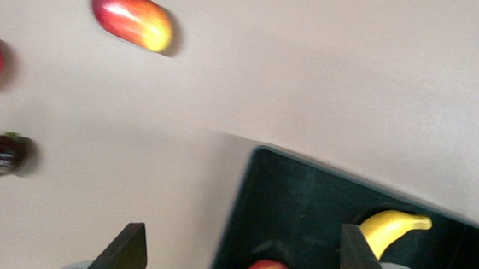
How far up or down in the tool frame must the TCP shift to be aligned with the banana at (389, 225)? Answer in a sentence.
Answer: The TCP, moving up or down in the end effector's frame to center on the banana at (389, 225), needs to go 0.101 m down.
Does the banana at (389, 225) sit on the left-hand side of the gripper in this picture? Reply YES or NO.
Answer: NO
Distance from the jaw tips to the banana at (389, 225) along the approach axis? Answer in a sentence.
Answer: For the fingertips to be even with the banana at (389, 225), the arm must advance 0.251 m.
